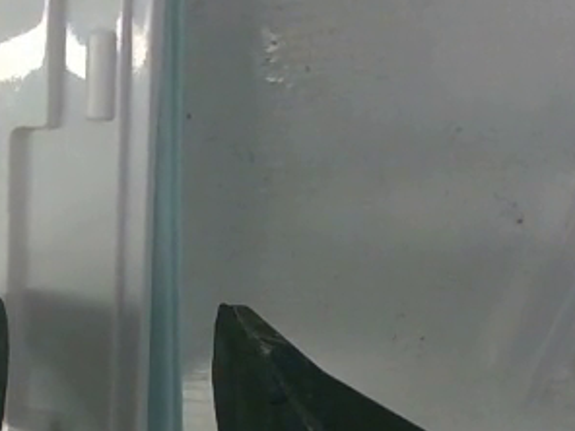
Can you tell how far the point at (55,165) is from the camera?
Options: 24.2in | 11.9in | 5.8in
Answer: 5.8in
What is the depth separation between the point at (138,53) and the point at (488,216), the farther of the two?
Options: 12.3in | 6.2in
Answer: 6.2in
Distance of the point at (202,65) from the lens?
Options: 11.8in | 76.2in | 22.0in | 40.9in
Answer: 11.8in
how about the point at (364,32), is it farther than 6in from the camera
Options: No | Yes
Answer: Yes
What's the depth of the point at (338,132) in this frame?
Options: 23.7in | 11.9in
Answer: 11.9in
